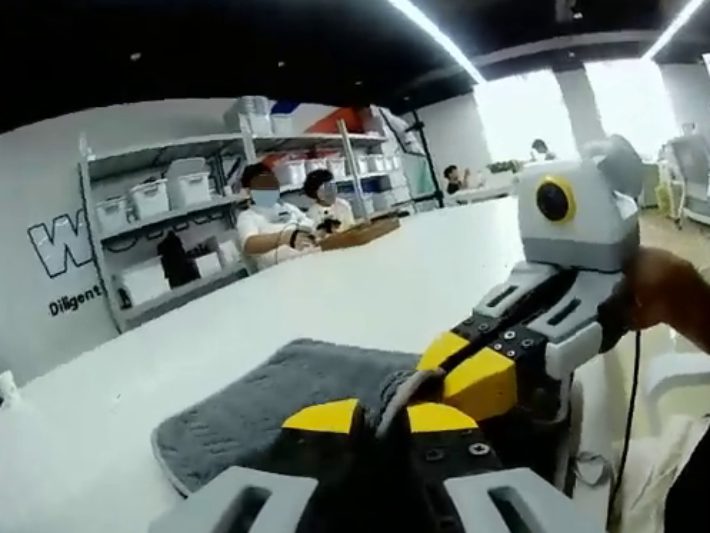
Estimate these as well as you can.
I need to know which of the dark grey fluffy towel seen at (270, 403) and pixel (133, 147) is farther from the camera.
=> Pixel (133, 147).
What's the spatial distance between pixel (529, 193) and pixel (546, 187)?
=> 19 mm.
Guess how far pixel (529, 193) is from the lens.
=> 163 mm.
